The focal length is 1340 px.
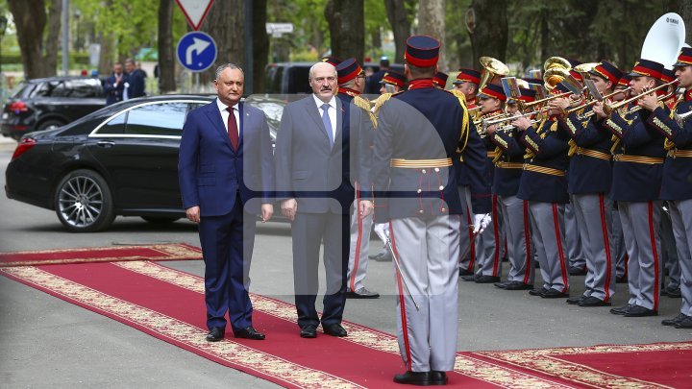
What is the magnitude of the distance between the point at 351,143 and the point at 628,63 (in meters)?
16.8

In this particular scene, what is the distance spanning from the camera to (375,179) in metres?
8.41

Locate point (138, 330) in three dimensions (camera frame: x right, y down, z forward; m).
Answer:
(-1.55, 1.02, 10.02)

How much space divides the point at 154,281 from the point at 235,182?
9.83 ft

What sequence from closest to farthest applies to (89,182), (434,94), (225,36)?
(434,94), (89,182), (225,36)

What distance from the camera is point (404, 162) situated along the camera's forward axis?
332 inches

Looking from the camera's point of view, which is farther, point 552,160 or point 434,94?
point 552,160

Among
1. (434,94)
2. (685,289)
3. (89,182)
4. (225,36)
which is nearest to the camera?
(434,94)

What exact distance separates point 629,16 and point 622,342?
16262 millimetres

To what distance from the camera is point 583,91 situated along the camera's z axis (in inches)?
462

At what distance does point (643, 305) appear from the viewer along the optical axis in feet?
36.4

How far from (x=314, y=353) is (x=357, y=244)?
2.96 m

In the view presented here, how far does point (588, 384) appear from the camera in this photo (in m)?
8.09

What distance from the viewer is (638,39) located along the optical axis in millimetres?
24906

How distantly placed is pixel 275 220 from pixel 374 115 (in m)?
7.84

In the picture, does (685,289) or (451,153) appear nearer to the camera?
(451,153)

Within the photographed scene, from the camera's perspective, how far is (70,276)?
12.9 meters

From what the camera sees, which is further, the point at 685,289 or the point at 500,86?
the point at 500,86

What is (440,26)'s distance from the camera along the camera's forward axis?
88.7 feet

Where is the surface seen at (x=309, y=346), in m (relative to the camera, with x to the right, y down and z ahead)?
(-0.26, 1.07, 9.50)

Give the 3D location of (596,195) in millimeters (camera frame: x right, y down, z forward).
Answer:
(2211, 8, 11852)

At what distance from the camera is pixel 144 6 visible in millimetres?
52406

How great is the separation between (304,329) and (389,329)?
778 mm
